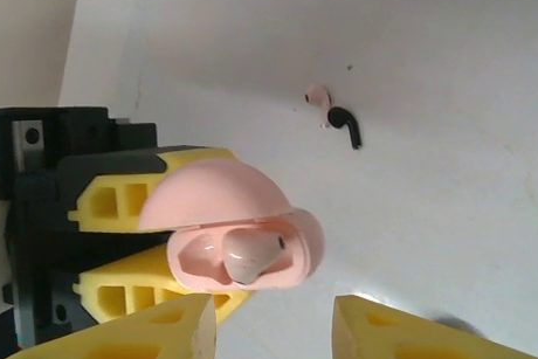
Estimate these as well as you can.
If this photo were rotated 90 degrees clockwise, would the tiny black earbud located at 338,116 be below or above the pale earbud located at 250,250?
below
Someone ordered these by distance from the lens, farthest first: the tiny black earbud located at 338,116, then the pale earbud located at 250,250. Is that wrong or correct?
correct
If sunlight bounced off a mirror at the tiny black earbud located at 338,116 and landed on the pale earbud located at 250,250, which way in the frame would the reflected light travel, left or right?
left
If the camera fired its flash, would the pale earbud located at 250,250 catch less of that light than the tiny black earbud located at 338,116?
no
